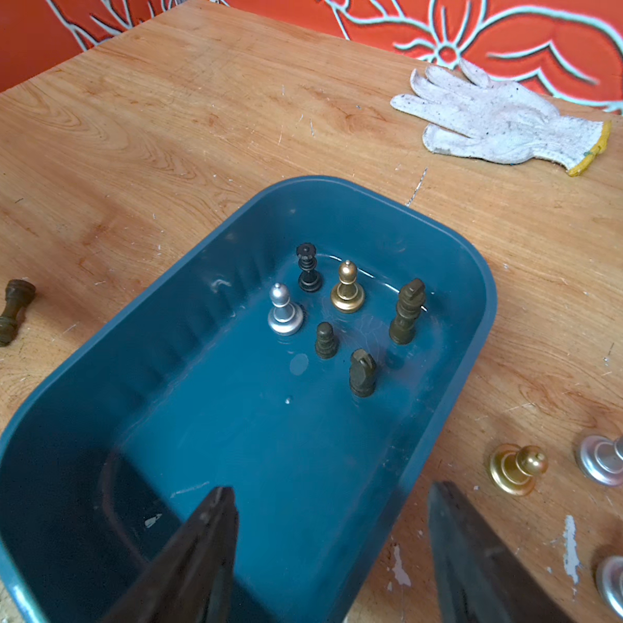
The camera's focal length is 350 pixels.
For alignment with the silver pawn at pixel (607, 459), the direction of travel is right.
To be level with the silver pawn at pixel (607, 459), the gripper must still advance 0.07 m.
